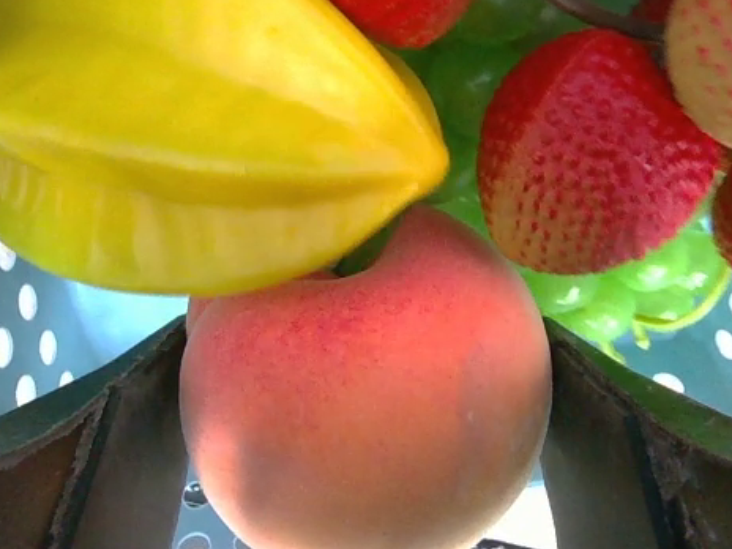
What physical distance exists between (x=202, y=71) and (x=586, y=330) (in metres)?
0.113

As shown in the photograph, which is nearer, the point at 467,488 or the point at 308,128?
the point at 308,128

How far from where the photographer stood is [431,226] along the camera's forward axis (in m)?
0.112

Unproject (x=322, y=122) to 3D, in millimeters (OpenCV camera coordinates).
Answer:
(-6, -20, 79)

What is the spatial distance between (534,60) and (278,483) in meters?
0.077

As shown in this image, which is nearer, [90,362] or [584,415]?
[584,415]

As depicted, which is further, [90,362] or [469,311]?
[90,362]

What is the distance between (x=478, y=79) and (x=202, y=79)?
0.052 metres

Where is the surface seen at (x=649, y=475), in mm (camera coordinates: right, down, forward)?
(39, 28, 86)

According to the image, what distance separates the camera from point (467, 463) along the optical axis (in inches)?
3.99

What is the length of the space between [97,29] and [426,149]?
0.046m

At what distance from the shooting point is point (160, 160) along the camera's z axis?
0.078 meters

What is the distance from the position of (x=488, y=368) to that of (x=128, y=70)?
71 millimetres

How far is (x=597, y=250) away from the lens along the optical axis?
9.8 cm

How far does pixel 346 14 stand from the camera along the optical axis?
0.080 metres

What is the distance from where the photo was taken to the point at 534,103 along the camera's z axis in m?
0.088

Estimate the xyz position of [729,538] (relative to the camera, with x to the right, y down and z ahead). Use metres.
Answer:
(0.039, 0.028, 0.067)

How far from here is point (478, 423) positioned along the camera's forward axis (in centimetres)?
10.2

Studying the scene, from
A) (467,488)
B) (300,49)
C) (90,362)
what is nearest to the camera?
(300,49)

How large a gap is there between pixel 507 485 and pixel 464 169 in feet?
0.189

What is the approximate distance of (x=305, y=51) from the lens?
3.01 inches

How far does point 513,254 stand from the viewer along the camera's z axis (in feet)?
0.341

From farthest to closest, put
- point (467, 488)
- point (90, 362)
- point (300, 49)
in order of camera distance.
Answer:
point (90, 362)
point (467, 488)
point (300, 49)
